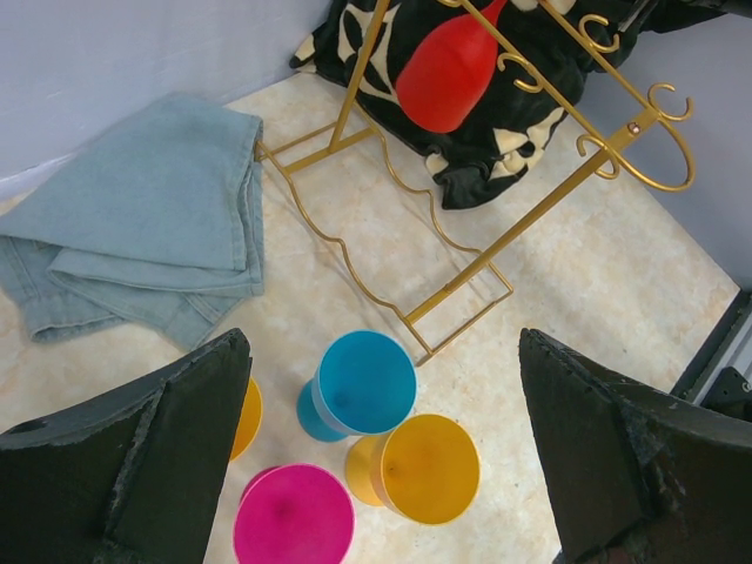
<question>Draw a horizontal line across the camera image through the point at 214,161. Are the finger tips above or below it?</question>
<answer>below</answer>
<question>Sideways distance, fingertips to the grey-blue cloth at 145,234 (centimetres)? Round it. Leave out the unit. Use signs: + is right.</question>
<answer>-26</answer>
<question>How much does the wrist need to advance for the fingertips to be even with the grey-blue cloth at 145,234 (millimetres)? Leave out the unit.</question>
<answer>274</answer>
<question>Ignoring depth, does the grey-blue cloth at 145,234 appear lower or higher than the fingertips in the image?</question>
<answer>higher</answer>
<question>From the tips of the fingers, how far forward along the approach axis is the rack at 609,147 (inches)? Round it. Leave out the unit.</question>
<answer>7</answer>
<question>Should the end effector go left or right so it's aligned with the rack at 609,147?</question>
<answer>right</answer>
